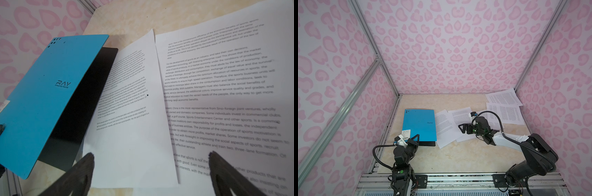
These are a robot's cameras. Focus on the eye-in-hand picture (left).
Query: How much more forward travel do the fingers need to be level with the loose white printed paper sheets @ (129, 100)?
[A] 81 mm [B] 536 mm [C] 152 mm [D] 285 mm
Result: C
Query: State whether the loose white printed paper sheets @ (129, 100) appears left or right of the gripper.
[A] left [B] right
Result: A
